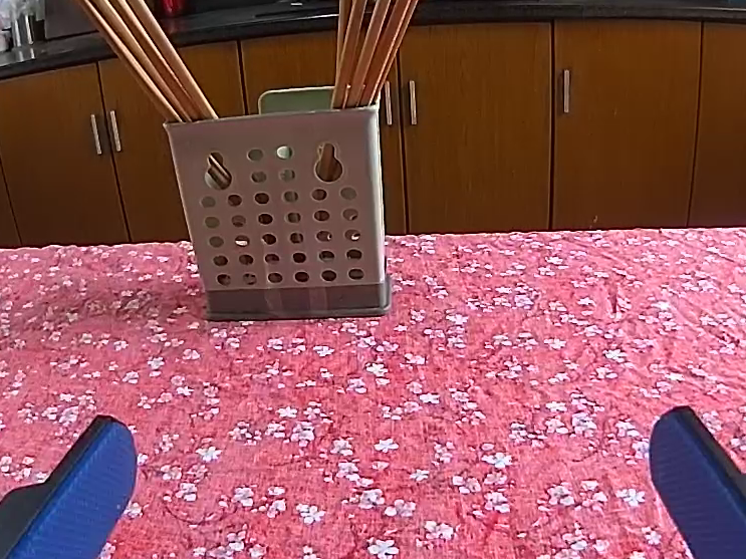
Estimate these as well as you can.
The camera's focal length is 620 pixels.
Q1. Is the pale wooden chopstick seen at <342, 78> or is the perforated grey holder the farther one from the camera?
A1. the perforated grey holder

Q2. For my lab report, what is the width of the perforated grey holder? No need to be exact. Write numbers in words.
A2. five inches

